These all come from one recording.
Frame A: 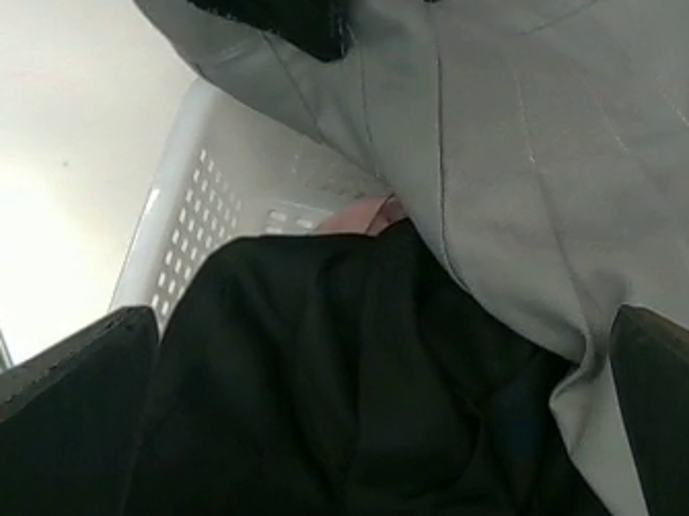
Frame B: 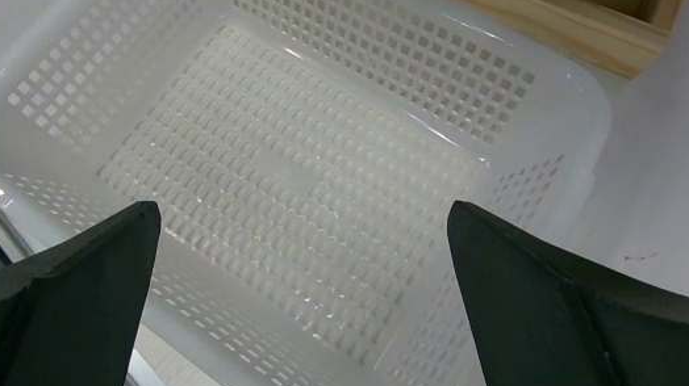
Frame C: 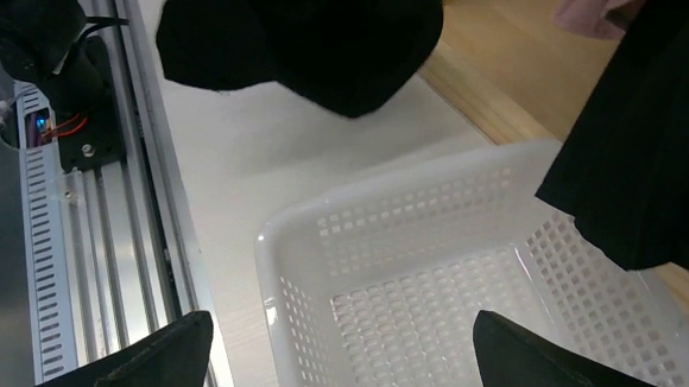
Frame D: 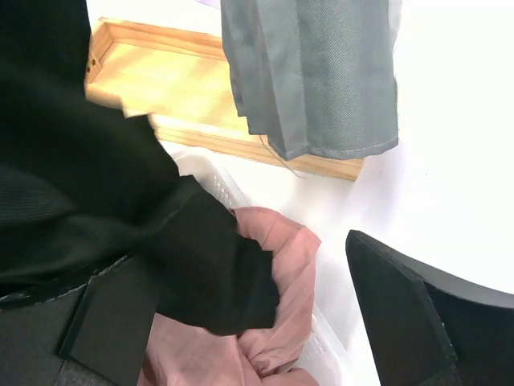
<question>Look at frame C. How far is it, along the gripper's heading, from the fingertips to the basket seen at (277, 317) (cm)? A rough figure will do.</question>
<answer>9 centimeters</answer>
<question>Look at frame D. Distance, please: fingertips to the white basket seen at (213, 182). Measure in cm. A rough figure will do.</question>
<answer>27 centimeters</answer>
